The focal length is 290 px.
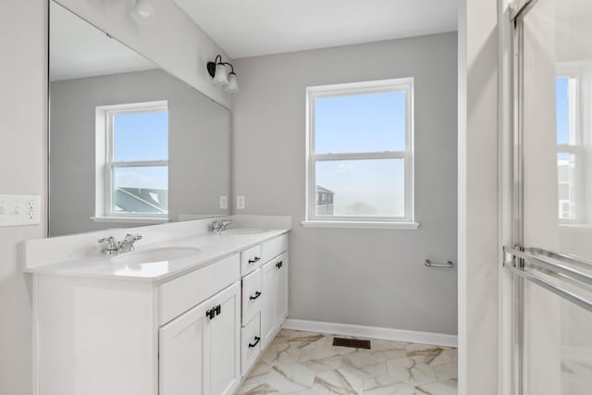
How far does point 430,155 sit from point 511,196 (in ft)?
4.04

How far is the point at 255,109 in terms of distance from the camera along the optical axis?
104 inches

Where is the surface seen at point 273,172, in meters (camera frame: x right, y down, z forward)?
(-0.20, -0.22, 2.59)

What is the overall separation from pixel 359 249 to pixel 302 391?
1118 mm

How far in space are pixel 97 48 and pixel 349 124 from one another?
1.81 metres

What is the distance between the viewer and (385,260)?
7.78 ft

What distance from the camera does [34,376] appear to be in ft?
3.68

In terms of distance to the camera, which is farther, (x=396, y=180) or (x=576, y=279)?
(x=396, y=180)

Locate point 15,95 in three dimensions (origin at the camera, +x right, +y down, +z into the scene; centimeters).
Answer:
(-104, -38, 108)

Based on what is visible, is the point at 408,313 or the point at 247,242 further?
the point at 408,313

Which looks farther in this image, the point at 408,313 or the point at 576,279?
the point at 408,313

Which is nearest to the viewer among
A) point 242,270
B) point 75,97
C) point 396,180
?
point 75,97

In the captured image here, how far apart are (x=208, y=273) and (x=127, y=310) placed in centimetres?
37

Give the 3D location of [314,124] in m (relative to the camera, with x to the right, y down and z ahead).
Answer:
(0.16, -0.66, 2.61)

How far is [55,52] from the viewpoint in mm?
1221

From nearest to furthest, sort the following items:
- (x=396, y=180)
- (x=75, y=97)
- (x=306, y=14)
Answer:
1. (x=75, y=97)
2. (x=306, y=14)
3. (x=396, y=180)

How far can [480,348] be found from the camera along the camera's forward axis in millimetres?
1153

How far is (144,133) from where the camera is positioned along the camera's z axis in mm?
1733

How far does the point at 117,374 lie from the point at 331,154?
205cm

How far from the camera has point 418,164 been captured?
2303 mm

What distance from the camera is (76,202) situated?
1312mm

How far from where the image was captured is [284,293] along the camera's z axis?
2.44 metres

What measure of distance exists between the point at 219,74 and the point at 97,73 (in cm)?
98
